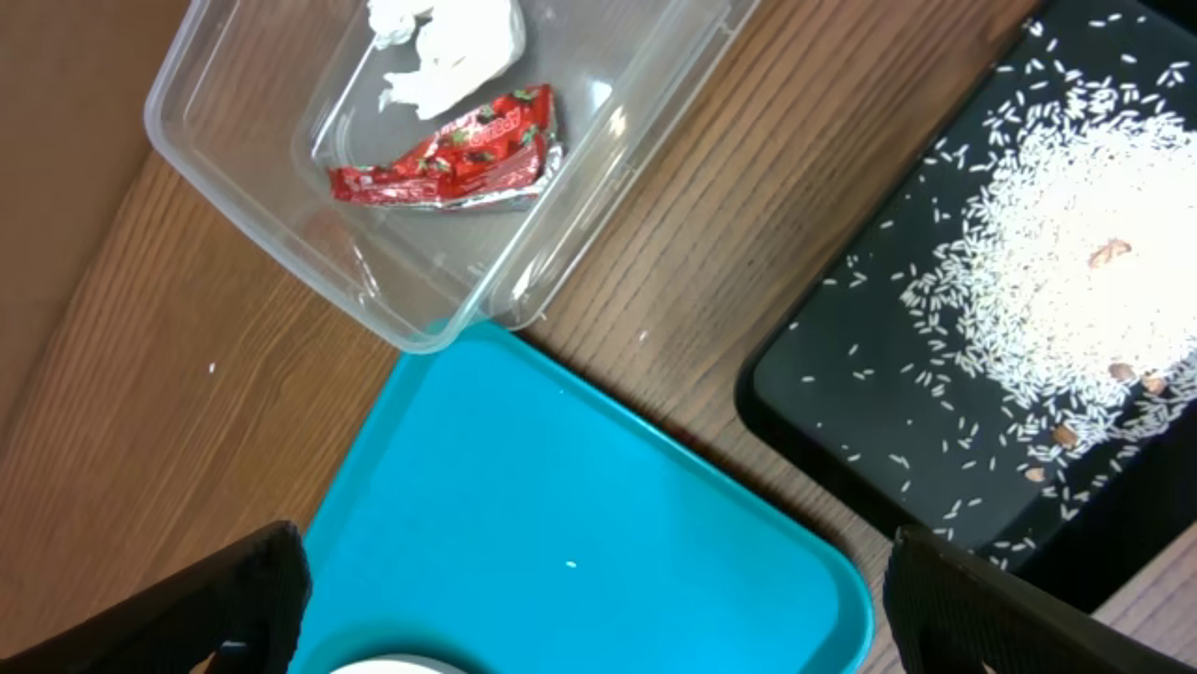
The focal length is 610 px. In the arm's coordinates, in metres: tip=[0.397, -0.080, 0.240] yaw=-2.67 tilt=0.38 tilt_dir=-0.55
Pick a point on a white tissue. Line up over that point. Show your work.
White tissue: at (472, 40)
Going straight down, the gripper lands at: (687, 351)
Error right in the image ~ -0.111 m
Error up in the image ~ 0.162 m
Image right, in the arm's axes = (cos(yaw), sin(yaw)) = (cos(-2.67), sin(-2.67)) = (-0.891, -0.454)
Image up, in the arm's axes = (-sin(yaw), cos(yaw)) = (0.454, -0.891)
Move = error right * image right + error up * image up = -0.111 * (-0.891, -0.454) + 0.162 * (0.454, -0.891) = (0.172, -0.094) m
Goal = tip + move = (0.397, -0.080) + (0.172, -0.094) = (0.569, -0.174) m
Length of the move = sqrt(0.172**2 + (-0.094)**2) = 0.196 m
Lined up to begin with (within 0.02 m)? 0.196 >= 0.02, so no
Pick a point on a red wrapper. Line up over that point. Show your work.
Red wrapper: at (489, 161)
Going straight down, the gripper lands at: (687, 351)
Error right in the image ~ -0.106 m
Error up in the image ~ 0.102 m
Image right, in the arm's axes = (cos(yaw), sin(yaw)) = (cos(-2.67), sin(-2.67)) = (-0.891, -0.454)
Image up, in the arm's axes = (-sin(yaw), cos(yaw)) = (0.454, -0.891)
Move = error right * image right + error up * image up = -0.106 * (-0.891, -0.454) + 0.102 * (0.454, -0.891) = (0.141, -0.043) m
Goal = tip + move = (0.397, -0.080) + (0.141, -0.043) = (0.538, -0.123) m
Length of the move = sqrt(0.141**2 + (-0.043)**2) = 0.147 m
Lined up to begin with (within 0.02 m)? 0.147 >= 0.02, so no
